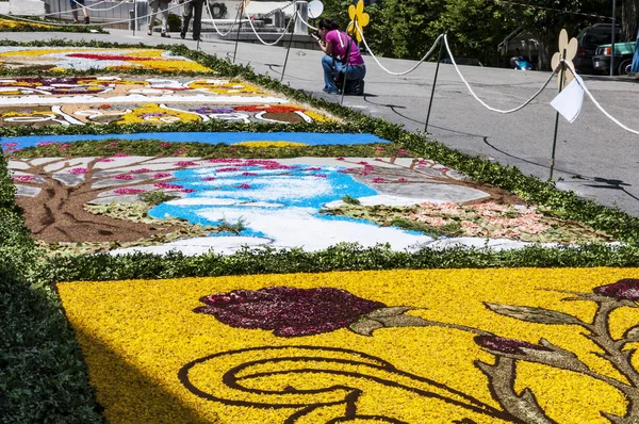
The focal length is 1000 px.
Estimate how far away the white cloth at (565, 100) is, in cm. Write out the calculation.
Edge pixels: (580, 81), (554, 109)
Physical span ≈ 27.7 cm
Span in the image = √((580 − 554)² + (109 − 81)²) = 38 px
Depth = focal length × physical span ÷ span in the image = 1000 × 27.7 ÷ 38 = 728.9 cm
